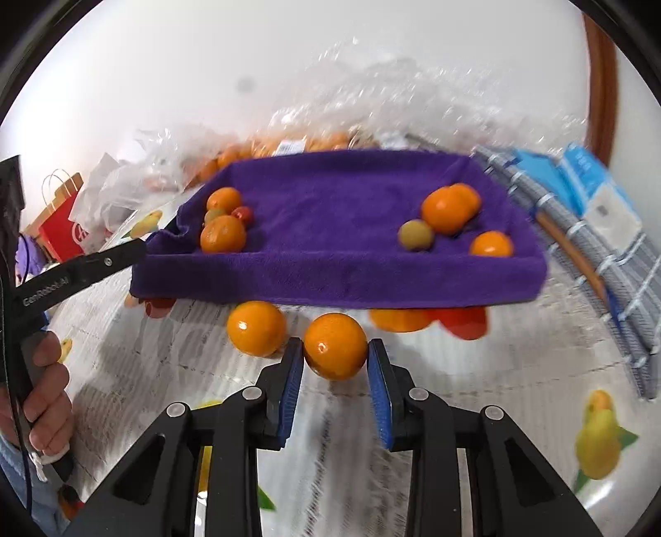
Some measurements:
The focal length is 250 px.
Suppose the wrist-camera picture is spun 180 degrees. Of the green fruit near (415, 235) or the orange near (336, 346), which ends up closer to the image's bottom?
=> the green fruit
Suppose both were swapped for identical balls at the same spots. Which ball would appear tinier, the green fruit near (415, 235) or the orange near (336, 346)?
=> the green fruit
